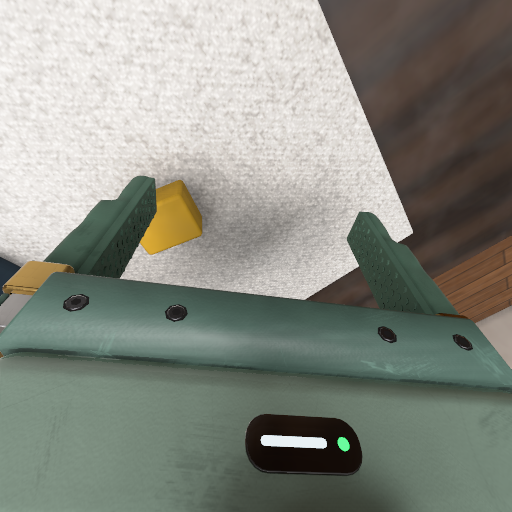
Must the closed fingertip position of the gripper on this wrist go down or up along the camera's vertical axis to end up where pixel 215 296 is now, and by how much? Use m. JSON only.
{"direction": "down", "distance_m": 0.035}

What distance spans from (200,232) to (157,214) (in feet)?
0.104

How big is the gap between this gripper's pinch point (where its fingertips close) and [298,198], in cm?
8.5

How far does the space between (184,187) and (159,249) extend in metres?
0.049

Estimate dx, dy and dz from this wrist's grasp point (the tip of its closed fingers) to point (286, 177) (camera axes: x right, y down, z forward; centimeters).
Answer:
(2.2, -3.7, 6.2)

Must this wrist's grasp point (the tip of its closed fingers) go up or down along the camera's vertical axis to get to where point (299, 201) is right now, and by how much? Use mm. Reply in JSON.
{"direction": "up", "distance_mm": 21}

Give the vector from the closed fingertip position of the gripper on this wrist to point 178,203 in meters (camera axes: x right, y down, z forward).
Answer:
(-0.053, -0.010, 0.028)

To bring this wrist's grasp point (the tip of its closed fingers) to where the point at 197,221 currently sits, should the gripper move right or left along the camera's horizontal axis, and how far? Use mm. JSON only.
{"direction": "left", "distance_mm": 44}

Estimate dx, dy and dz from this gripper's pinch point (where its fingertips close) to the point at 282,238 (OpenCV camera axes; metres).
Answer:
(0.023, 0.009, 0.097)

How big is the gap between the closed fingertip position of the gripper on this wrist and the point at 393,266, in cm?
7.4

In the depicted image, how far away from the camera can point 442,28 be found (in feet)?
0.576

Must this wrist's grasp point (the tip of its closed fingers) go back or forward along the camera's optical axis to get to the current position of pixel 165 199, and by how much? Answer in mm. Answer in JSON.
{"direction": "forward", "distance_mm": 27}

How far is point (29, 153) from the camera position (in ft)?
0.568

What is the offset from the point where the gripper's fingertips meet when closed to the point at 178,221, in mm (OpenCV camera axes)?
(-55, 1, 36)

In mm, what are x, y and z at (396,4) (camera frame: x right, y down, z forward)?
(86, -153, 164)

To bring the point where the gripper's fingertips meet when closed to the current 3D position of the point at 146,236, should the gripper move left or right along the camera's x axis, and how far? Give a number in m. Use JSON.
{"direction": "left", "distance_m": 0.079}

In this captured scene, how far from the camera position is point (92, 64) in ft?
0.499

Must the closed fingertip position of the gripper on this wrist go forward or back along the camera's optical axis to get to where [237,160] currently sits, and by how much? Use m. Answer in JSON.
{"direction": "forward", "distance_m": 0.047}

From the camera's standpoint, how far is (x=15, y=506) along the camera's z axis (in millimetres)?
33

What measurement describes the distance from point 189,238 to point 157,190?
4.1 centimetres
